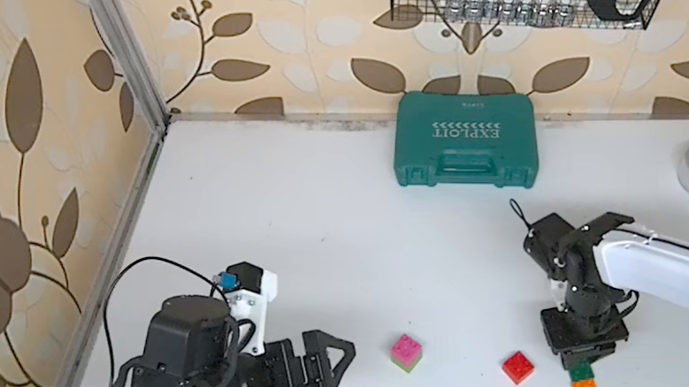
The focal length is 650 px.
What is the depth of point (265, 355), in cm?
62.9
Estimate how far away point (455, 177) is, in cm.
112.6
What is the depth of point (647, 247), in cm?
64.8
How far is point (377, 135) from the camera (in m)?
1.202
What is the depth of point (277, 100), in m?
1.242
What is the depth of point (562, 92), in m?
1.227
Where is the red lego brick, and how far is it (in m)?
(517, 367), 0.905 m
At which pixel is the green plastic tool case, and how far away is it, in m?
(441, 140), 1.141 m
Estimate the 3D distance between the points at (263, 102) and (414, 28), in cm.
34.0
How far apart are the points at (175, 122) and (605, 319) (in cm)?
88.2
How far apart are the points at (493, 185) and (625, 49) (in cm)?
33.4
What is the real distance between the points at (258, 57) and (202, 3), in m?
0.131
